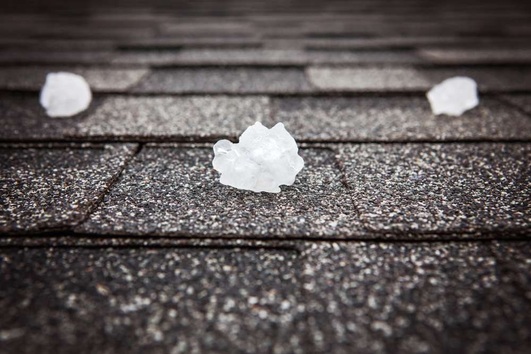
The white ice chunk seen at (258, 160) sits 0.22m from the camera.
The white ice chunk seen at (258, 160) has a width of 0.05m.
